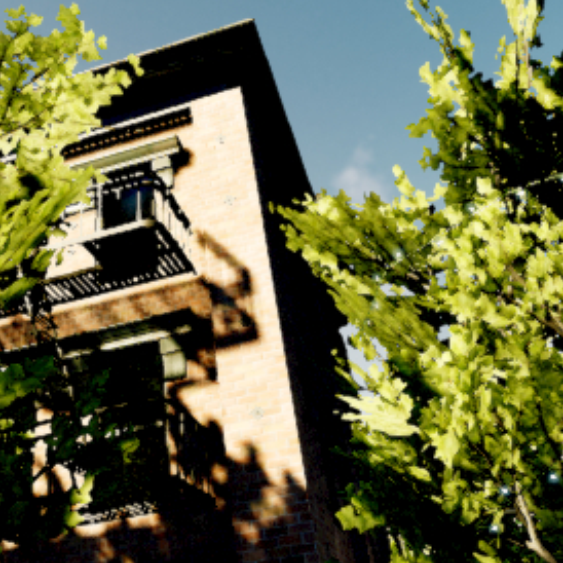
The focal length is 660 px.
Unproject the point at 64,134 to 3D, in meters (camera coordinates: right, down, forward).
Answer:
(-1.84, -1.25, 5.29)

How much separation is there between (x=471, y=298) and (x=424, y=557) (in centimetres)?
192

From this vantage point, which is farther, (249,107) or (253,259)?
(249,107)

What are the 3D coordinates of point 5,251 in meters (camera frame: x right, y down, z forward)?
(-1.48, -0.17, 3.38)

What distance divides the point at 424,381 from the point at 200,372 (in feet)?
12.0

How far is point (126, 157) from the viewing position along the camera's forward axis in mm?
10036

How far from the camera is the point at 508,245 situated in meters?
5.92

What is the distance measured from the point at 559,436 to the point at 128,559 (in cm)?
487

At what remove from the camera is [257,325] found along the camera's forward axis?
27.0 feet

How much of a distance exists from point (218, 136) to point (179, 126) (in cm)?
102

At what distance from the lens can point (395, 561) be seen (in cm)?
461

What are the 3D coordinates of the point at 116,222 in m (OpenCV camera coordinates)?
(-2.58, -0.93, 9.89)

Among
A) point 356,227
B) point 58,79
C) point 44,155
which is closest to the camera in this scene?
point 58,79

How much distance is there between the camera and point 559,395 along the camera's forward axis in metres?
5.00

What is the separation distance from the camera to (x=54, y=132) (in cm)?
525

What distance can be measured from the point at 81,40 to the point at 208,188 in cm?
449

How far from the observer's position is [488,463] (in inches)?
211

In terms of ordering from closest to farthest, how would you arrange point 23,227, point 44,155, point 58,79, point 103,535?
point 23,227
point 58,79
point 44,155
point 103,535

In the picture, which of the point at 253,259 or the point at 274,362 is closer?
the point at 274,362

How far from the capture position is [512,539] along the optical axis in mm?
5289

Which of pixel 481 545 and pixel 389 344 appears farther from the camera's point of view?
pixel 389 344

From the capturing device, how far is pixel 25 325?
30.5 ft

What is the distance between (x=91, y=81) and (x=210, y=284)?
3.92m
